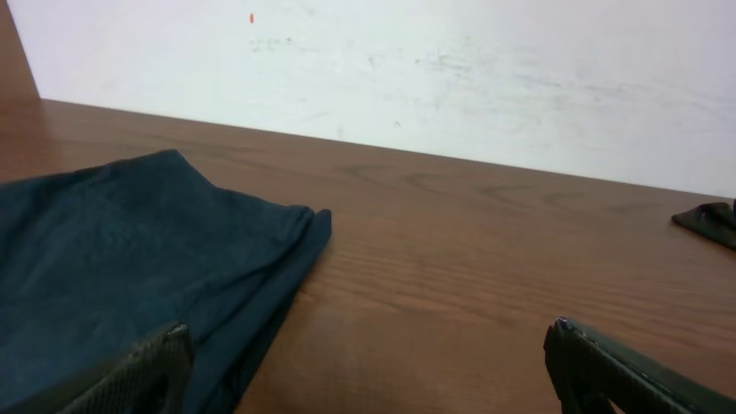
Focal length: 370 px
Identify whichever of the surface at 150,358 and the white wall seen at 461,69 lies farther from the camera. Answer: The white wall seen at 461,69.
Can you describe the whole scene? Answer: A brown wood-grain surface stretches across the view, with a dark blue-green cloth lying on the left and a small black item at the right edge. Behind it is a white, wall-like surface with faint marks and a small red spot. Two dark gripper fingers reach in from the bottom corners.
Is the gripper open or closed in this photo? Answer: The gripper is open, with its two fingers spread well apart.
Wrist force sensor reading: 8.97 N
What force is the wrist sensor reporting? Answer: 8.97 N
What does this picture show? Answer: A piece of dark blue-green fabric lies on a brown wood-grain surface, seen between and beyond the dark fingers of a gripper.
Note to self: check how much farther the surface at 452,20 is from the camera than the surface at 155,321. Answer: 27.5 centimeters.
